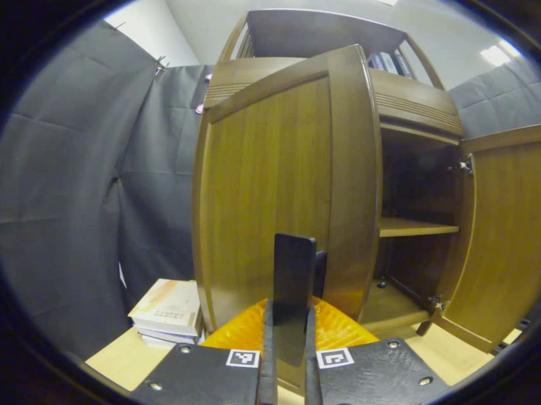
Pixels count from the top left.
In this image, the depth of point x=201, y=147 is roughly 30.5 cm.
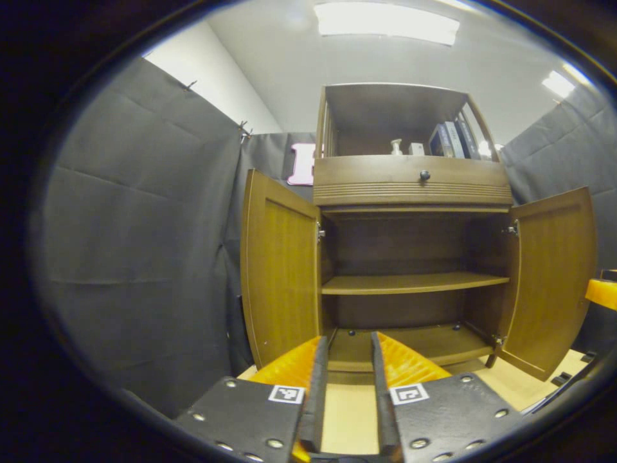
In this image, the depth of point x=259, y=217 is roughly 30.0 cm.
